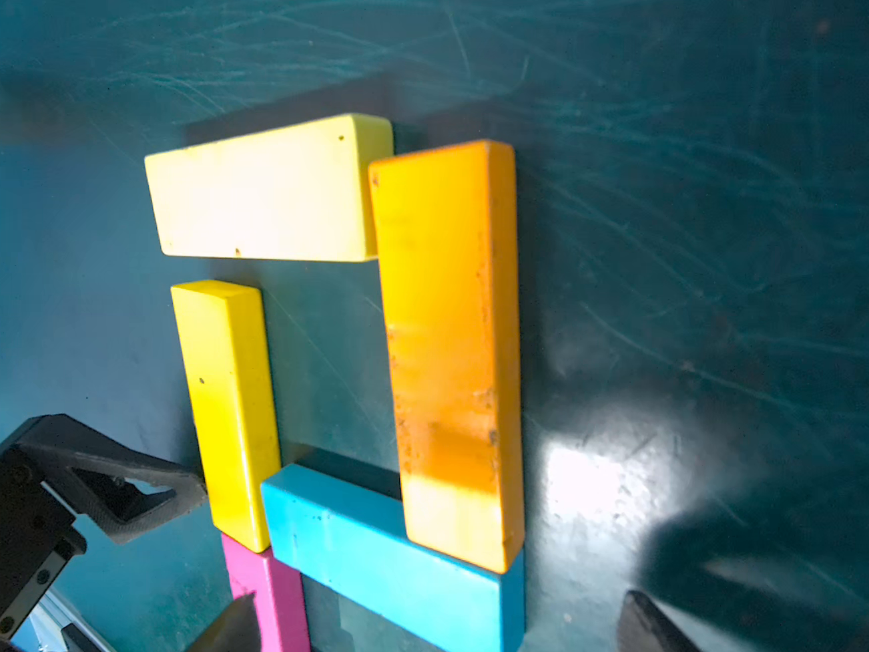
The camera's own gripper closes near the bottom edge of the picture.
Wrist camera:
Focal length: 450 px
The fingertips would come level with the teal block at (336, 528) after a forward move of 4.1cm.
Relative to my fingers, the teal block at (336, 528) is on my left.
